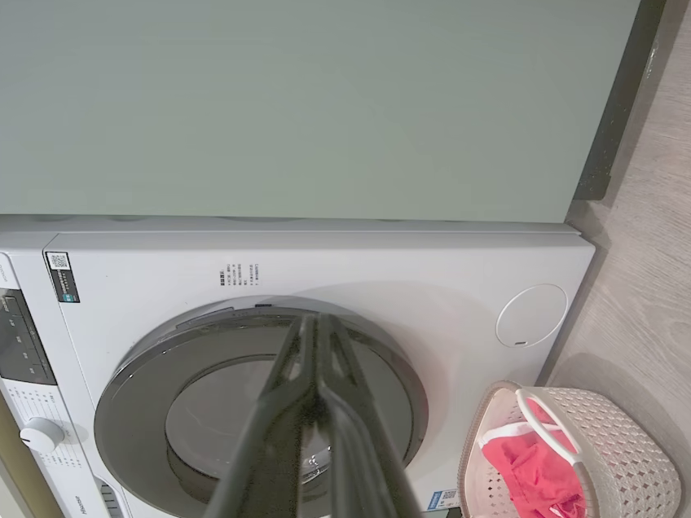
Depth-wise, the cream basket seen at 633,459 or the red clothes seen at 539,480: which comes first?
It's the cream basket.

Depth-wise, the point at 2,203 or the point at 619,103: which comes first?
It's the point at 2,203.

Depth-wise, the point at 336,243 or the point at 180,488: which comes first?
It's the point at 336,243.

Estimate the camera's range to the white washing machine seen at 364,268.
Around 52.1 centimetres.

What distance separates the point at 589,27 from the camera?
Looks like 46.5 centimetres.

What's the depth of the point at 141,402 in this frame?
Depth: 50.5 centimetres.

